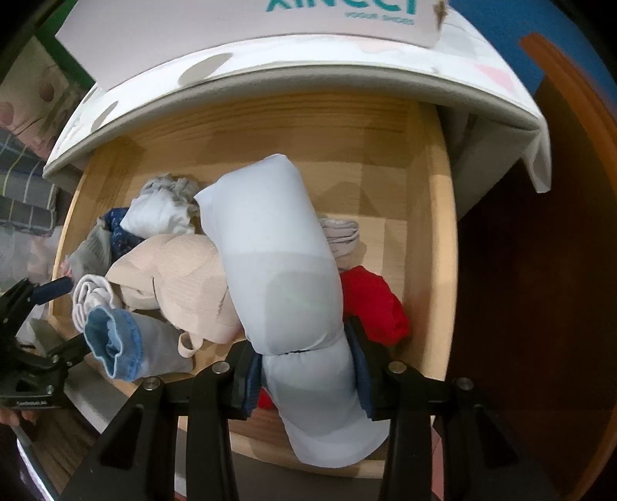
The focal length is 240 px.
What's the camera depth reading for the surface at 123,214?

0.228 m.

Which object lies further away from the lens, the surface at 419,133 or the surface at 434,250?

It's the surface at 419,133.

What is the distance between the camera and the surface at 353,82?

Roughly 0.082 m from the viewpoint.

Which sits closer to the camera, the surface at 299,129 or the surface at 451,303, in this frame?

The surface at 451,303 is the nearer one.

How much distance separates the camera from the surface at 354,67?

Roughly 0.077 m from the viewpoint.

